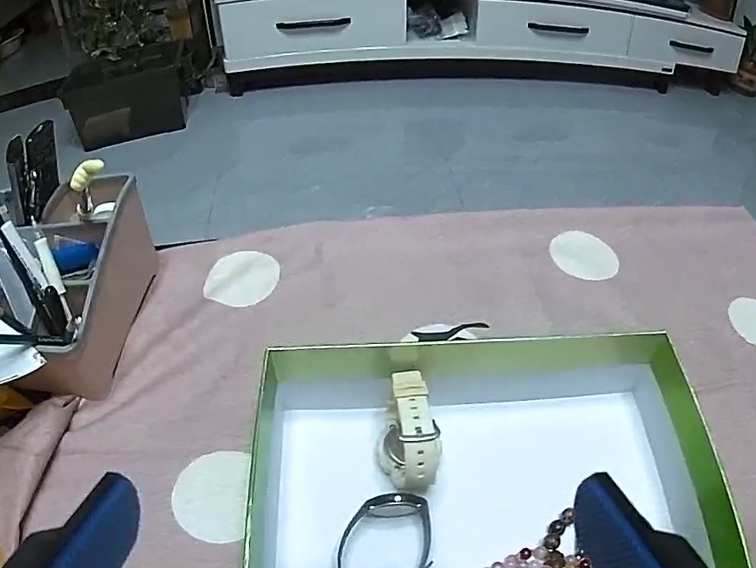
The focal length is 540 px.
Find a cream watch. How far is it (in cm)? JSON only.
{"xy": [409, 449], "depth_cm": 30.3}
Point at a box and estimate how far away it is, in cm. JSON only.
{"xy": [530, 414], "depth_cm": 37.5}
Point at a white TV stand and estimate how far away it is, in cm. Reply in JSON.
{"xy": [526, 18], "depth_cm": 153.9}
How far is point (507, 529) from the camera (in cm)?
32.0
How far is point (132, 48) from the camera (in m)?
1.560
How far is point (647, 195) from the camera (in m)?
1.313
